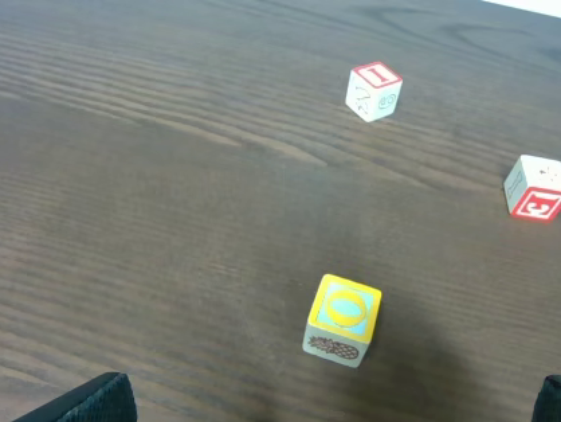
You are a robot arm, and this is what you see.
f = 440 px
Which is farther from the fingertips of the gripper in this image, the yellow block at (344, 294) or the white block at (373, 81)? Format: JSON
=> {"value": "white block"}
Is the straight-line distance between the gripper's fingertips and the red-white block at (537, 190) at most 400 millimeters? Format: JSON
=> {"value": true}
